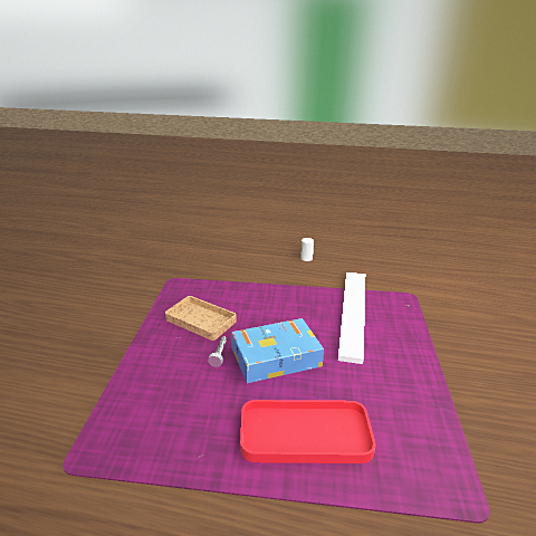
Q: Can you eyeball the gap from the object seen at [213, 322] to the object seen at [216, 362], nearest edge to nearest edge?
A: 1 cm
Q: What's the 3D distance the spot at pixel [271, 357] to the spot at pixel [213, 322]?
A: 11 cm
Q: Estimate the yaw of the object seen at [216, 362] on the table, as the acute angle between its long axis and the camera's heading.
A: 9 degrees
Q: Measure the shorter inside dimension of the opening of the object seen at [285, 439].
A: 5 cm
